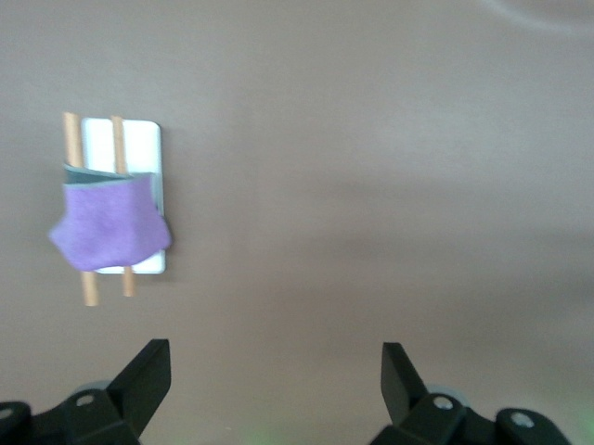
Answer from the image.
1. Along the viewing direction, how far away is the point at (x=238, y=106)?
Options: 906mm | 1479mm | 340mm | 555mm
555mm
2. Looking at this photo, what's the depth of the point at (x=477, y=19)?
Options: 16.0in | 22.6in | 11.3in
22.6in
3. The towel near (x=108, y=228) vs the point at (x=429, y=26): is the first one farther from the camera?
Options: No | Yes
No
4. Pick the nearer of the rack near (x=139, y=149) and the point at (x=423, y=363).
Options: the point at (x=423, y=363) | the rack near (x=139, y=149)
the rack near (x=139, y=149)
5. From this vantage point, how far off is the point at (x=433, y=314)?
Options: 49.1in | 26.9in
26.9in
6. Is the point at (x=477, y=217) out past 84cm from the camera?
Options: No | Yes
No
